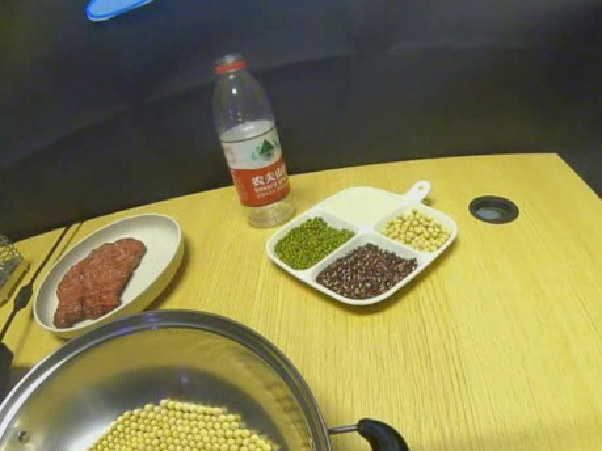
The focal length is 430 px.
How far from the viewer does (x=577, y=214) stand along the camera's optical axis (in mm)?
380

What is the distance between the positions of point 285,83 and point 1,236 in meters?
0.47

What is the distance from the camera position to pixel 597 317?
0.853ft

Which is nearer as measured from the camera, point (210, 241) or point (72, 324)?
point (72, 324)

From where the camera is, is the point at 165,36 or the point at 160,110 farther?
the point at 160,110

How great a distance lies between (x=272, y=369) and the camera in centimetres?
23.4

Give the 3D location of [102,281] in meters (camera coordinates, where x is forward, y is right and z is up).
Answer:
(0.439, -0.226, -0.059)

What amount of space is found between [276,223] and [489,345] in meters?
0.29

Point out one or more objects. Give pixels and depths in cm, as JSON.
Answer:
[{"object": "tabletop", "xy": [596, 367], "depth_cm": 22.3}]

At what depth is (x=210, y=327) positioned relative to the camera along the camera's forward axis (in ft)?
0.90

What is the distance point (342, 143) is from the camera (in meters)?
0.56

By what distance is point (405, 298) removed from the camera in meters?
0.33

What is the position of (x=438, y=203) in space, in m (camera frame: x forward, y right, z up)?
(0.448, 0.149, 0.031)

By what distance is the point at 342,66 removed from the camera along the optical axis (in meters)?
0.49

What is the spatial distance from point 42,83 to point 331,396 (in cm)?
59.2

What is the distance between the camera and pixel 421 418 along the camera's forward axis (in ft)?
0.76

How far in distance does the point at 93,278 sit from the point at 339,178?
33.4 centimetres

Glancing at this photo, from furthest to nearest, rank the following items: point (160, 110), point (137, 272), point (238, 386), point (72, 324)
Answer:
1. point (160, 110)
2. point (137, 272)
3. point (72, 324)
4. point (238, 386)
